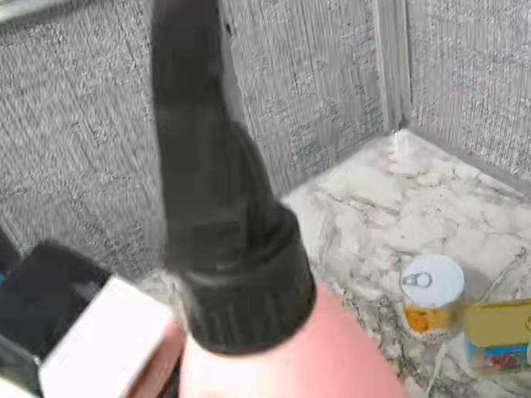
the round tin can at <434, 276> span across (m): 0.07
